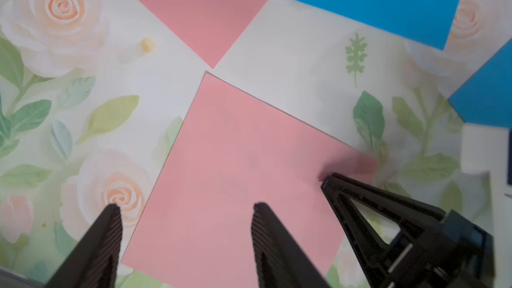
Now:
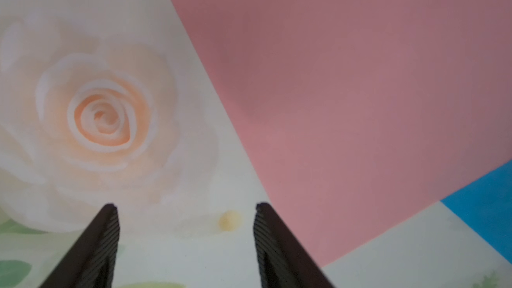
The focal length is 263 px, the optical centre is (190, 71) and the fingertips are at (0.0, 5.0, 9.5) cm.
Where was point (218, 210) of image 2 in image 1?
[138, 39]
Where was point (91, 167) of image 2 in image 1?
[64, 33]
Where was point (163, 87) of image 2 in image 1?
out of view
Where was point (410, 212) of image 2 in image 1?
[258, 6]
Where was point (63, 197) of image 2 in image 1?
[55, 54]
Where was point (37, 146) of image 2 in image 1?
[36, 30]
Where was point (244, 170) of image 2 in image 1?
[144, 13]
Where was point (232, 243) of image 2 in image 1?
[155, 59]
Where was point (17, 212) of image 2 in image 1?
[36, 69]
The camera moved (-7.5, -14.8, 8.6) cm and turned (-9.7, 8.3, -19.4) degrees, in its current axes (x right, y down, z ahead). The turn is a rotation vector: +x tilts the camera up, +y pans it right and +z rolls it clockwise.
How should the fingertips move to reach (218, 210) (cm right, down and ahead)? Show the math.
In image 1: (138, 39)
Lens distortion: small
Without the rotation = (138, 39) rotated by (9.7, -8.3, 19.4) degrees = (117, -33)
Disparity in y = -33 − 210 = -243 px
Pixels from centre = -33 − 71 = -104 px
Depth = (focal length × move down − pixels from centre × move ahead) ÷ disparity = (263 × (-14.8) − (-104) × 8.6) ÷ (-243) = (-3892.4 − (-894.4)) ÷ (-243) = -2998 ÷ (-243) = 12.3 cm
Right of the camera ≈ 1.3 cm
Down from the camera ≈ 6.1 cm
From the fingertips = (right, down, depth) − fingertips = (1.3, 6.1, 12.3) − (0.0, 5.0, 9.5) = (1.3, 1.1, 2.8) cm
Between the fingers? no
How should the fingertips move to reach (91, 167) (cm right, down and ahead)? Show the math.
In image 1: (64, 33)
Lens distortion: small
Without the rotation = (64, 33) rotated by (9.7, -8.3, 19.4) degrees = (36, -72)
Disparity in y = -72 − 167 = -239 px
Pixels from centre = -72 − 71 = -143 px
Depth = (focal length × move down − pixels from centre × move ahead) ÷ disparity = (263 × (-14.8) − (-143) × 8.6) ÷ (-239) = (-3892.4 − (-1229.8)) ÷ (-239) = -2662.6 ÷ (-239) = 11.1 cm
Right of the camera ≈ -4.2 cm
Down from the camera ≈ 3.8 cm
From the fingertips = (right, down, depth) − fingertips = (-4.2, 3.8, 11.1) − (0.0, 5.0, 9.5) = (-4.2, -1.2, 1.6) cm
Between the fingers? no
